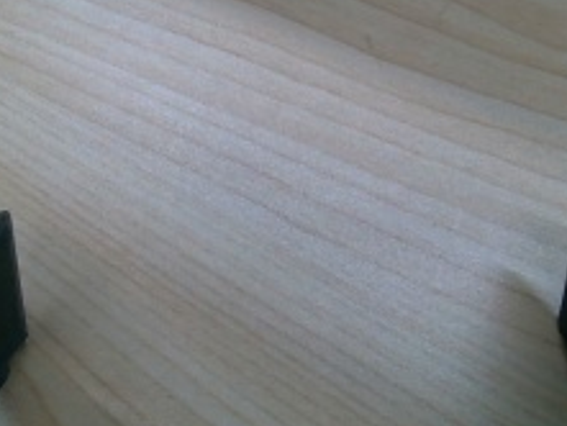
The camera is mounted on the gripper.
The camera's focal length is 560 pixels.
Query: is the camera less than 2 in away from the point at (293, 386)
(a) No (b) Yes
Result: a
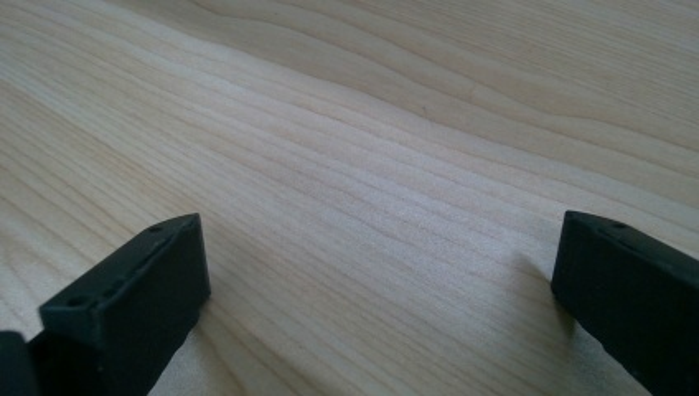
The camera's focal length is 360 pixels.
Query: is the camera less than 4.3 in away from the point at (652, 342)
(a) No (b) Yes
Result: b
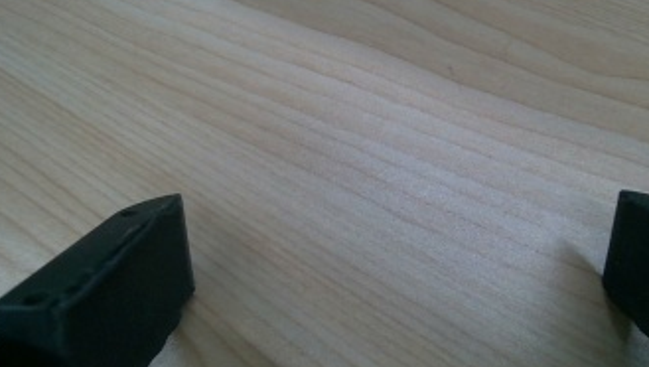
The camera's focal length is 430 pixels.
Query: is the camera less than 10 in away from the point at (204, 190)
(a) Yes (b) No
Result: a
